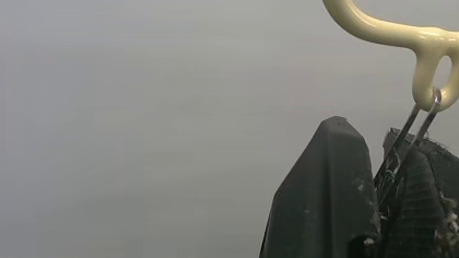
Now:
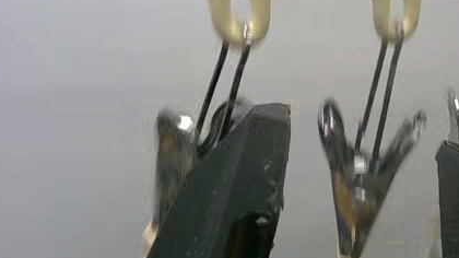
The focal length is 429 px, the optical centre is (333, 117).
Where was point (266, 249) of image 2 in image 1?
on the gripper
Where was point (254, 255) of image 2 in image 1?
on the gripper
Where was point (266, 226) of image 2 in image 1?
on the gripper
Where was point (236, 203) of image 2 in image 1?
on the gripper
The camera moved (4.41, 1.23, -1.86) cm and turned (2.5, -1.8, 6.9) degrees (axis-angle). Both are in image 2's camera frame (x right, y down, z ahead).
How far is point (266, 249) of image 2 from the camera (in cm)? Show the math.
Same point in image 1: it moves with the camera, so can't triangulate
Estimated depth ≈ 6.8 cm
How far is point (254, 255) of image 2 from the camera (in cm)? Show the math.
Same point in image 1: it moves with the camera, so can't triangulate
Estimated depth ≈ 6.5 cm
